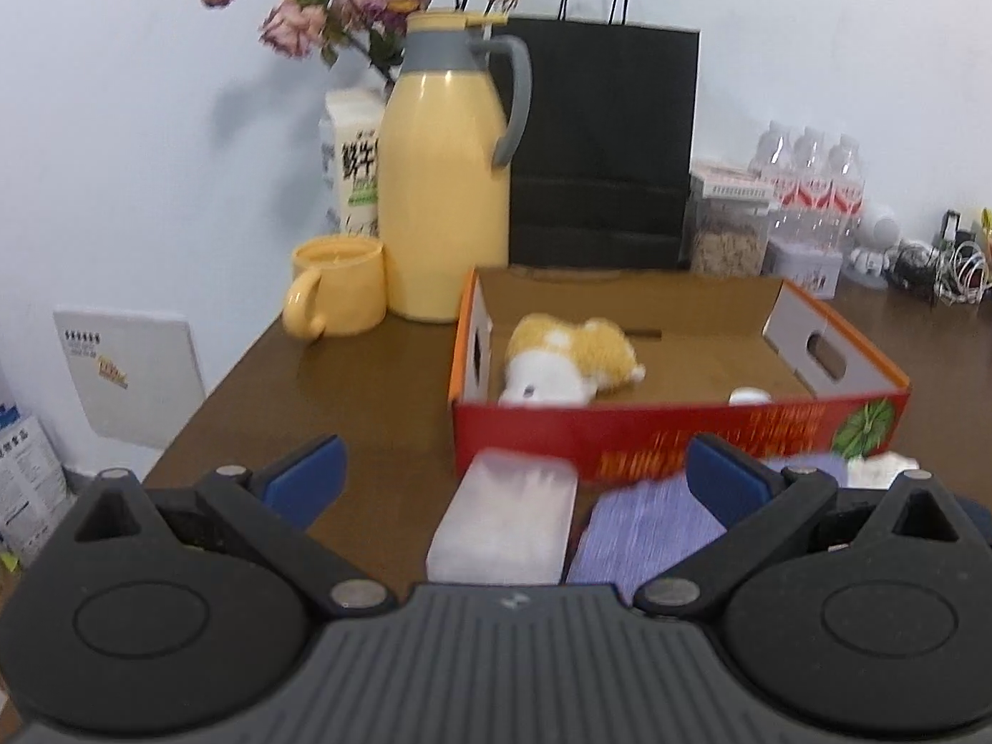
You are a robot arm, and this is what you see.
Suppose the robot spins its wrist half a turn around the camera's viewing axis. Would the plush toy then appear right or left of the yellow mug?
Left

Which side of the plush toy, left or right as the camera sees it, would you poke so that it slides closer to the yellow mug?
Right

